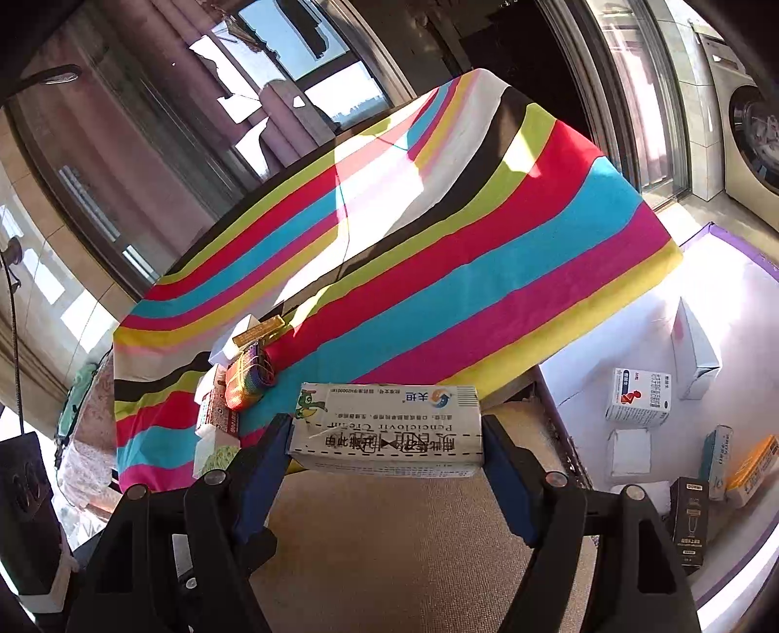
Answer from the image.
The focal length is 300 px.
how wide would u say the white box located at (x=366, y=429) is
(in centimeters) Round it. Close to 3 centimeters.
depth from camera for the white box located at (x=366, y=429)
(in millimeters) It's 104 millimeters away.
